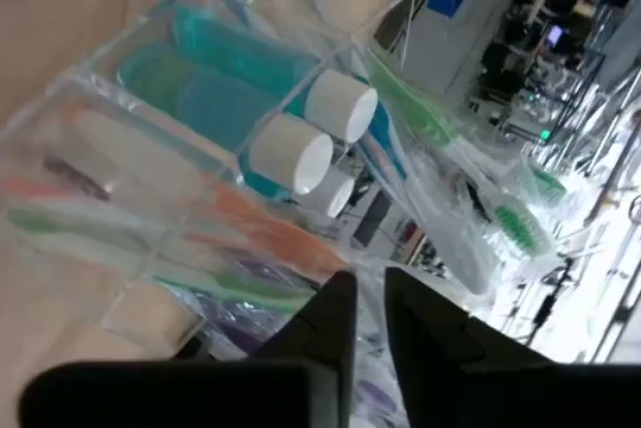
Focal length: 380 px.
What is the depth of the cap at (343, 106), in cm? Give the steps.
Physical size: about 2.7 cm
Opposite edges: (309, 89), (370, 120)
Size in the image = sqrt((370 - 309)^2 + (120 - 89)^2) = 68 px
Distance from the camera = focal length * physical size / size in the image = 380 * 2.7 / 68 = 15.1 cm
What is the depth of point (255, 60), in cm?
14.8
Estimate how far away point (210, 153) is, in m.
0.124
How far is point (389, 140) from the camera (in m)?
0.169
